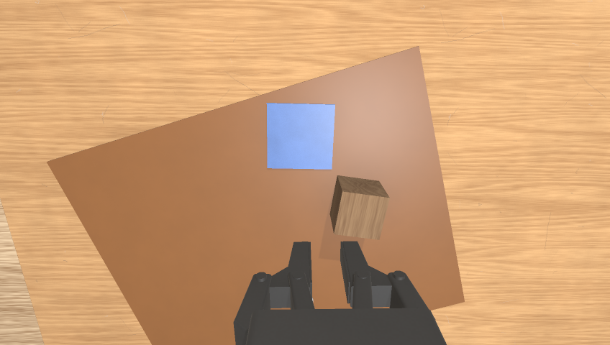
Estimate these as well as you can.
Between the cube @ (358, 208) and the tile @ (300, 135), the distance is 0.09 m.
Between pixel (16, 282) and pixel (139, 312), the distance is 1.15 m.
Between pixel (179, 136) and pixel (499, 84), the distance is 0.32 m.
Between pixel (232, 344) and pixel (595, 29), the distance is 0.51 m.
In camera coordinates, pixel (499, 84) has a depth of 0.34 m.
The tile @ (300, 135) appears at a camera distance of 0.35 m.
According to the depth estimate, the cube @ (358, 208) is 0.33 m from the camera.
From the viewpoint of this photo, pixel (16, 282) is 1.21 m away.
